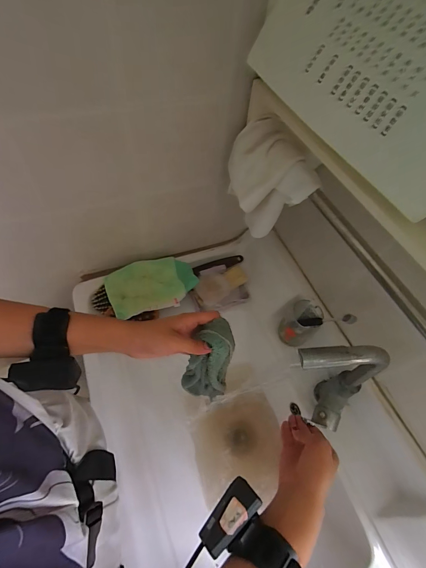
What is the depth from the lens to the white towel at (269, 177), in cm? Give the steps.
Edge pixels: (246, 224), (317, 161)
Physical size parallel to the image plane ≈ 15.4 cm
Size in pixels = √((317 - 246)² + (224 - 161)²) = 95 px
Focal length ≈ 290 px
Depth = focal length × physical size / size in pixels = 290 × 15.4 / 95 = 47.0 cm
